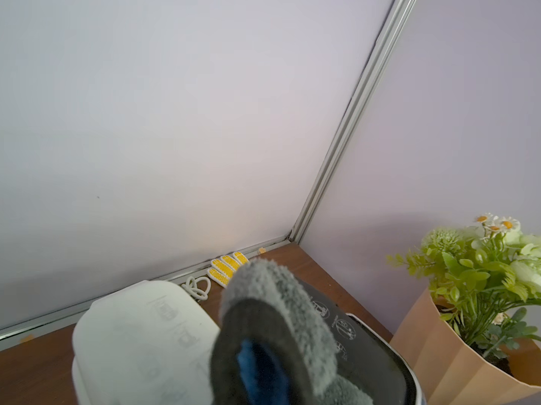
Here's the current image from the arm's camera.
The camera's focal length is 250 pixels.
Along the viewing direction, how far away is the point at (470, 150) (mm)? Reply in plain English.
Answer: Looking through the camera, the point at (470, 150) is about 492 mm away.
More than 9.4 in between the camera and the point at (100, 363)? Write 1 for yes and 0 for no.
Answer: 0
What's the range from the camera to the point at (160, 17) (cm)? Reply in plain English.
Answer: Seen from the camera, the point at (160, 17) lies at a depth of 29 cm.
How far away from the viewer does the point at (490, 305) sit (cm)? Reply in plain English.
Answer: The z-distance from the camera to the point at (490, 305) is 39 cm.
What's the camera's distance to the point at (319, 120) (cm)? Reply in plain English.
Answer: The range from the camera to the point at (319, 120) is 58 cm.
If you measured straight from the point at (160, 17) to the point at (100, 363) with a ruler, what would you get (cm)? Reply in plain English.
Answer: The distance separating the point at (160, 17) and the point at (100, 363) is roughly 32 cm.
